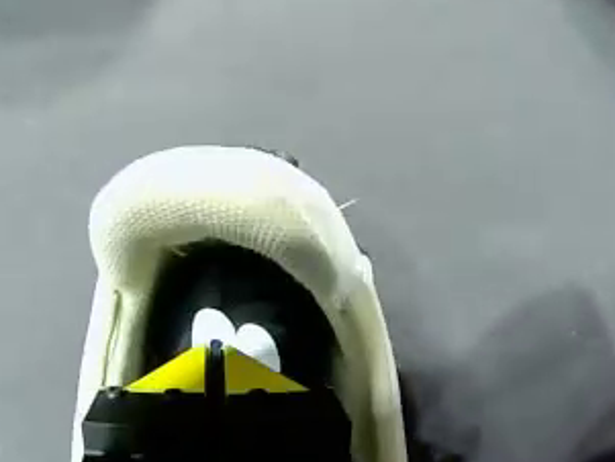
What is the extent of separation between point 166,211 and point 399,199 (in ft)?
0.449

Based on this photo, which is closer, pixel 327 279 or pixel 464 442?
pixel 327 279

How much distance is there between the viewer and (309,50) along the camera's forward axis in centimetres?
20.6

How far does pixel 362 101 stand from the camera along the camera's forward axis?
200mm

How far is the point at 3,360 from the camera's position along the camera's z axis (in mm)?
159

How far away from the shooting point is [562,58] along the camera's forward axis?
0.217m

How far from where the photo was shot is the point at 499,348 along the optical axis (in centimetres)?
17.5

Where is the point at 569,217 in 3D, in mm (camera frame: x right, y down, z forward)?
(135, -3, 192)

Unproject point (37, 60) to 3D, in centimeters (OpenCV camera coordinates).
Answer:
(-15.3, -9.7, 19.9)

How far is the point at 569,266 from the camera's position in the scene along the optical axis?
7.32 inches

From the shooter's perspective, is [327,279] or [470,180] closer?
[327,279]

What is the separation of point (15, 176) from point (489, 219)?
0.233 metres

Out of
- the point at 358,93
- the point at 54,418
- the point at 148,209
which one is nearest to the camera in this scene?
the point at 148,209

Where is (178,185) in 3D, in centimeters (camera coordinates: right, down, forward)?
(-2.1, -0.7, 6.7)

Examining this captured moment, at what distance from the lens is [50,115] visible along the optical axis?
19.1 centimetres

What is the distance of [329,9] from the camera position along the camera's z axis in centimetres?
21.4

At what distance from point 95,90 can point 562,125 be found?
253 millimetres

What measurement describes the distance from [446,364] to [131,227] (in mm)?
148

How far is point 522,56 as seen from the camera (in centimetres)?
21.4

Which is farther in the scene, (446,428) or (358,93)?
(358,93)

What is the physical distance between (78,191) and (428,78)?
181mm

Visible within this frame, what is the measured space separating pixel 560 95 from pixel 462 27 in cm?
6.9

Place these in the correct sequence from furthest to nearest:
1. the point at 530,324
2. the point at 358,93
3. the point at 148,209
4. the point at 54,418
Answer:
the point at 358,93 > the point at 530,324 > the point at 54,418 > the point at 148,209
